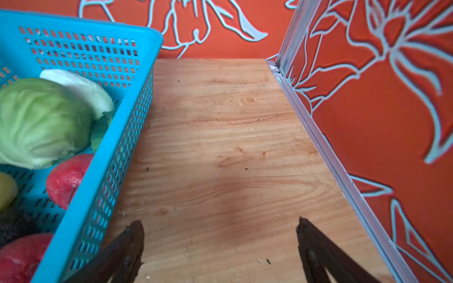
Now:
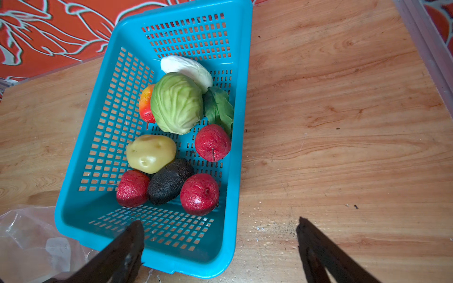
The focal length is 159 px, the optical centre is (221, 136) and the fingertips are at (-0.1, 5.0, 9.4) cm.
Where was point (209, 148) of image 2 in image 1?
[68, 186]
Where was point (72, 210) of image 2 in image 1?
out of view
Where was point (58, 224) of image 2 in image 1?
out of view
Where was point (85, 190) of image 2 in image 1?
out of view
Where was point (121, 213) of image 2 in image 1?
out of view
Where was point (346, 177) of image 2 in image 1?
[256, 224]
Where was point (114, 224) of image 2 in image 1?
out of view
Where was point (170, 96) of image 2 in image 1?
[18, 100]
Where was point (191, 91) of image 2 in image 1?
[64, 103]
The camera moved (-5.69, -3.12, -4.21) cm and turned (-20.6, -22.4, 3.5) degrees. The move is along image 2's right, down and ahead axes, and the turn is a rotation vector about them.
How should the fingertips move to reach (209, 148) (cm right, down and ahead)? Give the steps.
In image 1: (68, 186)
Lens distortion: small
Without the rotation = (68, 186) rotated by (20.6, 22.4, -3.5) degrees = (163, 128)
Disparity in x = 163 − 209 = -46 px
Pixels from centre = 163 − 221 = -58 px
Depth = (focal length × move right − pixels from centre × move ahead) ÷ disparity = (159 × (-5.69) − (-58) × (-4.21)) ÷ (-46) = (-904.71 − 244.18) ÷ (-46) = -1148.89 ÷ (-46) = 25.0 cm
Right of the camera = (x − centre x) × depth ÷ focal length = (209 − 221) × 25.0 ÷ 159 = -1.9 cm
Down from the camera = (y − centre y) × depth ÷ focal length = (148 − 136) × 25.0 ÷ 159 = 1.9 cm
From the fingertips = (right, down, depth) − fingertips = (-1.9, 1.9, 25.0) − (-0.1, 5.0, 9.4) = (-1.8, -3.1, 15.6) cm
Would closing now pinch that exact spot? no
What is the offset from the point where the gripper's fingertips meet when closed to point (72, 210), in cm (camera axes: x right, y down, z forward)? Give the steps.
In image 1: out of view, so can't triangulate
Depth ≈ 23.5 cm
Right of the camera ≈ -22.0 cm
Down from the camera ≈ 10.2 cm
From the fingertips = (right, down, depth) − fingertips = (-22.0, 10.2, 23.5) − (-0.1, 5.0, 9.4) = (-21.9, 5.2, 14.1) cm
Would closing now pinch that exact spot? no
